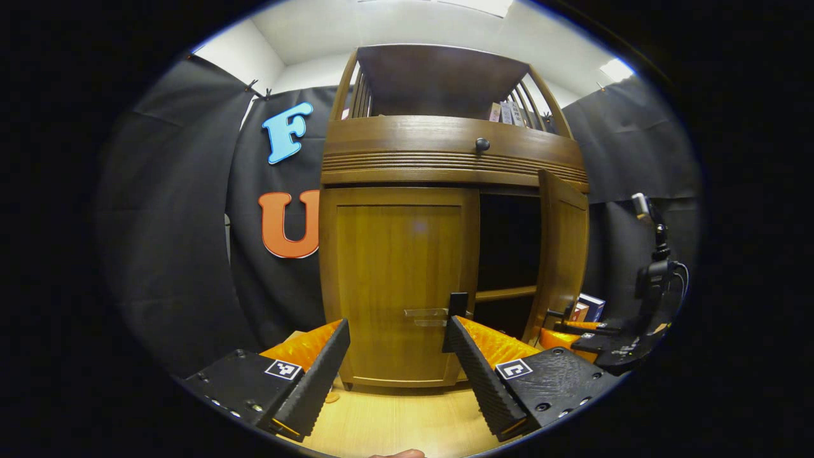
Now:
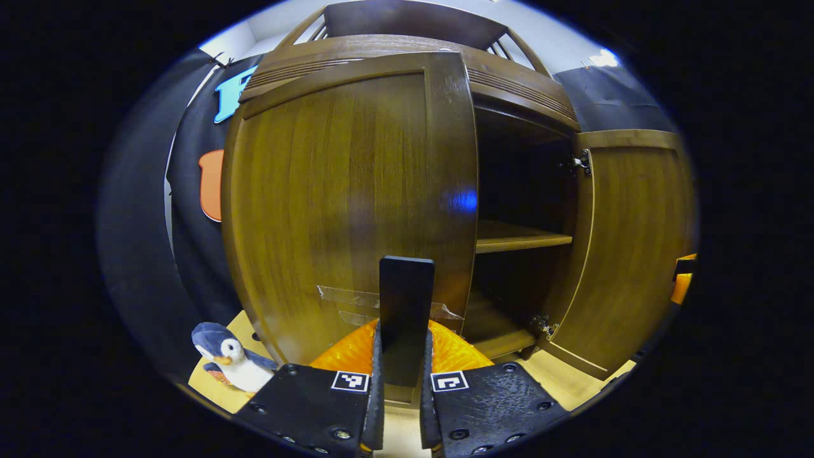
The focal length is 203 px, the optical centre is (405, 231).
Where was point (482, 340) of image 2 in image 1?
hidden
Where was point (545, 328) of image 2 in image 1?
hidden
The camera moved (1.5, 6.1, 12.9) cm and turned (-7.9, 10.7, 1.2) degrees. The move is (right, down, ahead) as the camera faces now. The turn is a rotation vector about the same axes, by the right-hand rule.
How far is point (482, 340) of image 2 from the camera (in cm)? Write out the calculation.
In image 1: hidden, so can't triangulate
Depth: about 35.6 cm
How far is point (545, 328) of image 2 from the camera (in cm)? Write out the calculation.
In image 1: hidden, so can't triangulate
Depth: about 29.8 cm
